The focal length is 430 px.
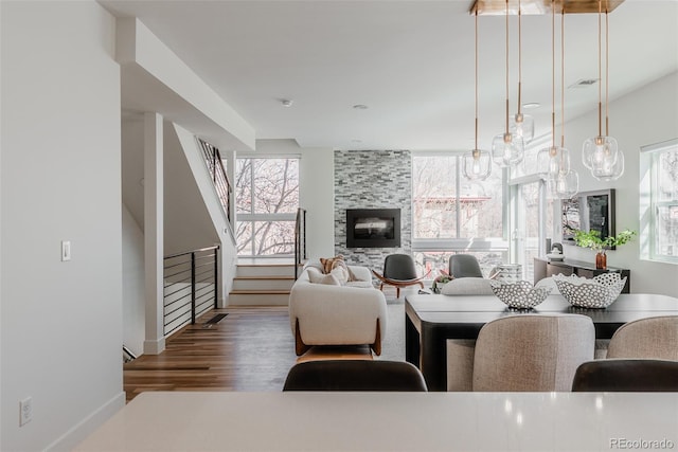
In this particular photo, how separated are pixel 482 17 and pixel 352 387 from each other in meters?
2.70

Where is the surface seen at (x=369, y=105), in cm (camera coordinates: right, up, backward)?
(36, 143, -505)

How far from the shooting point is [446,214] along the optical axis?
8.44 metres

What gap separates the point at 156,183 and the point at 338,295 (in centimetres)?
207

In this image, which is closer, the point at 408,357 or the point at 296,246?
the point at 408,357

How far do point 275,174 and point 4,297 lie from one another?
638cm

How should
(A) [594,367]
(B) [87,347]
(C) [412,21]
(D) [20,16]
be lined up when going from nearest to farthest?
(A) [594,367]
(D) [20,16]
(B) [87,347]
(C) [412,21]

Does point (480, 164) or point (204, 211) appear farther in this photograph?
point (204, 211)

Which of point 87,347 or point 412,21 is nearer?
point 87,347

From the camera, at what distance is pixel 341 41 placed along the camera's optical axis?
326cm

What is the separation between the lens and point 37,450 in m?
2.07

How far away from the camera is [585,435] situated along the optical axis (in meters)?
0.84

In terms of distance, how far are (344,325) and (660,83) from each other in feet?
12.9

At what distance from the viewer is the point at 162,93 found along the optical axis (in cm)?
350

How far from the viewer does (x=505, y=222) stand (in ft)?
27.5

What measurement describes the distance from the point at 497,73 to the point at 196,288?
502 cm

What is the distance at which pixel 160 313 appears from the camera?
4289 millimetres

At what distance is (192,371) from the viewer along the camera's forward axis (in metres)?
3.68

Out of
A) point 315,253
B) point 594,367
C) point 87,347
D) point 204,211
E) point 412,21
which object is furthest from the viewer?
point 315,253

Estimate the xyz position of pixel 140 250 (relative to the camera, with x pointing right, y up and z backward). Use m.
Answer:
(-2.89, -0.35, -6.22)

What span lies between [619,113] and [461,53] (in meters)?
2.68

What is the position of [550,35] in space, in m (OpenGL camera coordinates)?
(1.58, 1.42, -3.19)

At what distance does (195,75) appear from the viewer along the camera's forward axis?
392 cm
